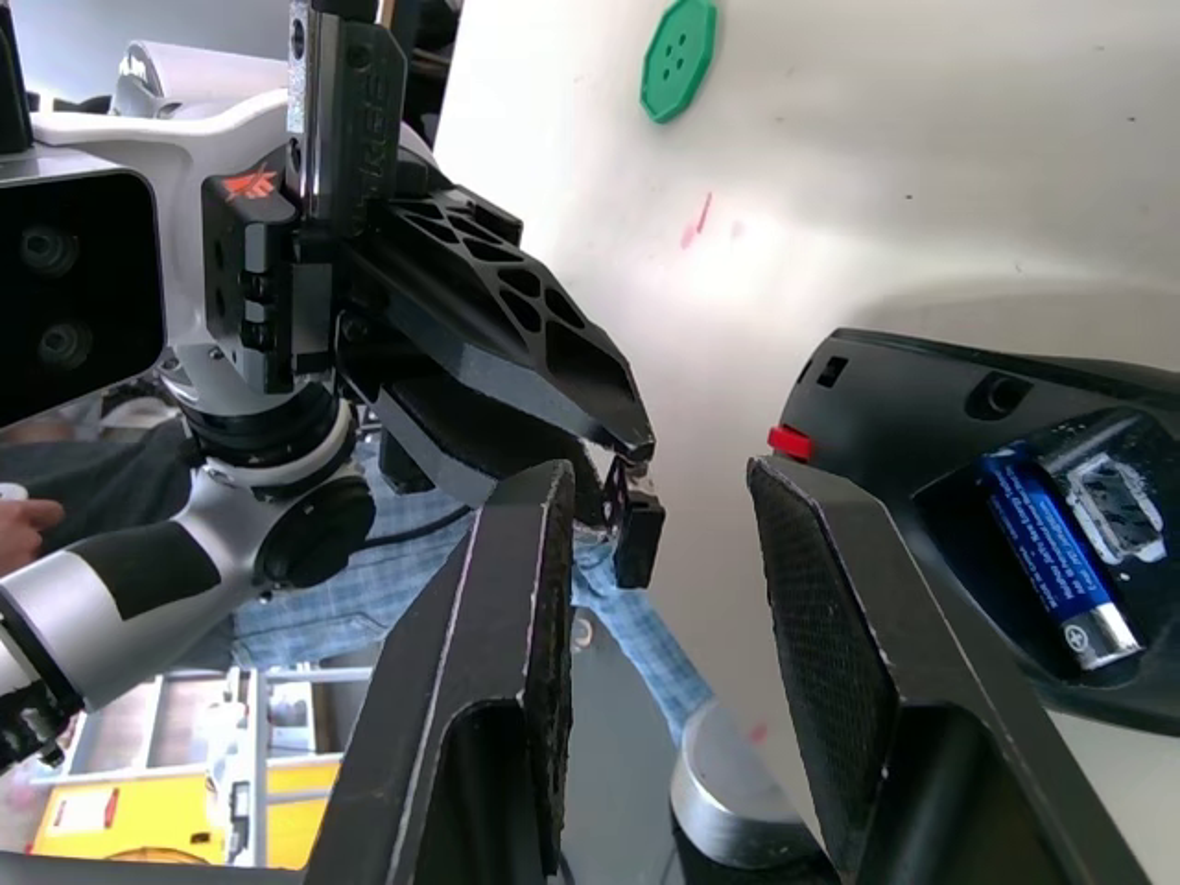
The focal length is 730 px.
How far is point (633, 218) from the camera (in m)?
0.300
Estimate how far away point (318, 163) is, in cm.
12.3
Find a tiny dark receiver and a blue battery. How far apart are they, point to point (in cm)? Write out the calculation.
Tiny dark receiver: at (640, 535), depth ≈ 9.8 cm
Blue battery: at (1055, 557), depth ≈ 11.9 cm
Offset across the image ≈ 7.1 cm
Depth offset = 11.9 − 9.8 = 2.1 cm
Total distance = √(offset across the image² + depth offset²) = √(7.1² + 2.1²) = 7.4 cm
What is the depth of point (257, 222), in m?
0.124
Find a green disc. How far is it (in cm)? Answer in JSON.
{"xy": [677, 58], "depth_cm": 27.4}
